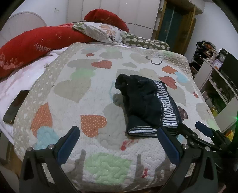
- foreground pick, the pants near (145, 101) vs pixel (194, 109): the pants near (145, 101)
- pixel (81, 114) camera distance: 199 millimeters
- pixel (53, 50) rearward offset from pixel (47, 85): 203 millimeters
